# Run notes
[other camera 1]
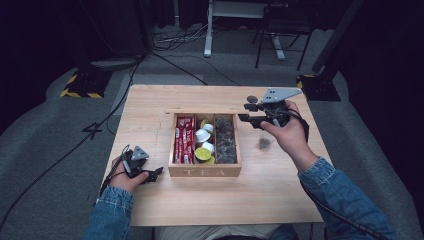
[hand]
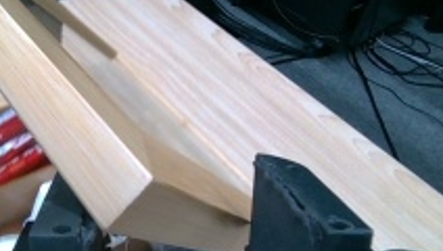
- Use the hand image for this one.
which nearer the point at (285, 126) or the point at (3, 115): The point at (3, 115)
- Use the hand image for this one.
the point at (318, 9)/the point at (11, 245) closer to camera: The point at (11, 245)
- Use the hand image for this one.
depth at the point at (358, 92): 171.6 cm
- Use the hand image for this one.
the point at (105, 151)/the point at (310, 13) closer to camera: The point at (105, 151)
